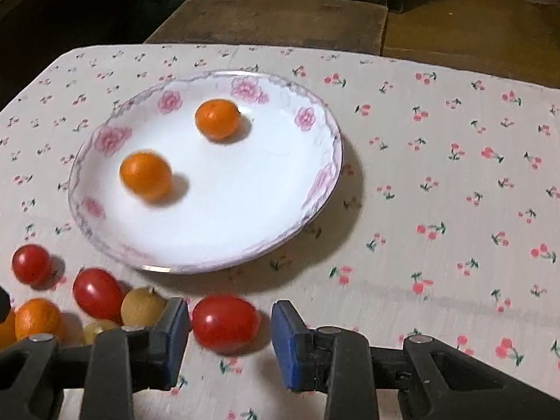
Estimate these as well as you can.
estimated width of the tangerine at (216, 116): 3.3 centimetres
the tangerine at (216, 116) → the white floral plate at (247, 192) length: 6.5 centimetres
the cherry-print cloth or the tangerine at (216, 116) in front: the cherry-print cloth
